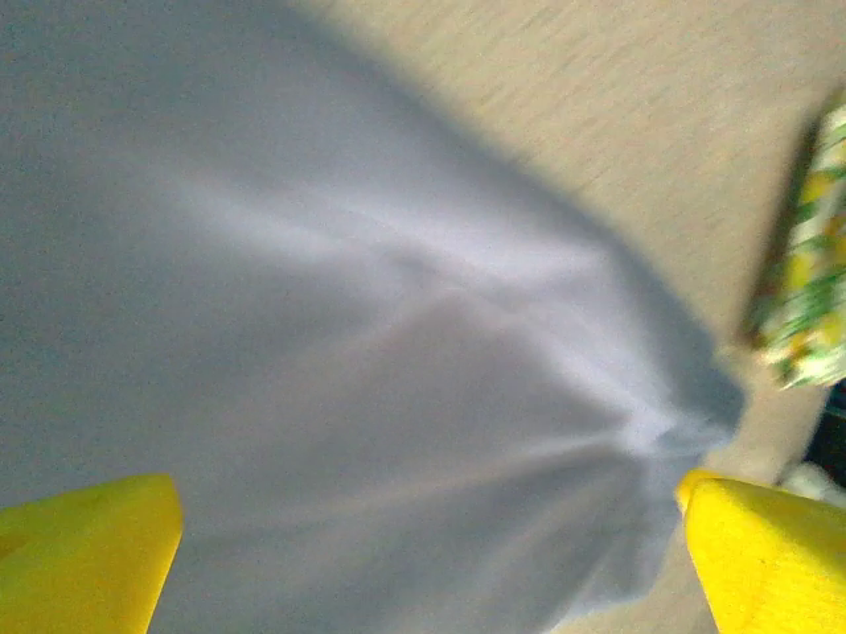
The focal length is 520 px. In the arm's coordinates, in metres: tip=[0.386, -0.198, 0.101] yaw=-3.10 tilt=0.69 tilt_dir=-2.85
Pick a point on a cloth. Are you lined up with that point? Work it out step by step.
Cloth: at (427, 406)
Going straight down, the gripper lands at: (256, 358)
Gap right in the image: about 0.066 m
Gap up in the image: about -0.038 m
Image right, in the arm's axes = (cos(yaw), sin(yaw)) = (cos(-3.10), sin(-3.10)) = (-0.999, -0.042)
Image up, in the arm's axes = (-sin(yaw), cos(yaw)) = (0.042, -0.999)
Move = gap right * image right + gap up * image up = 0.066 * (-0.999, -0.042) + (-0.038) * (0.042, -0.999) = (-0.068, 0.035) m
New position = tip + move = (0.386, -0.198) + (-0.068, 0.035) = (0.318, -0.163) m
Distance to move = sqrt((-0.068)^2 + 0.035^2) = 0.076 m
Lined up (within 0.02 m)? 0.076 >= 0.02, so no
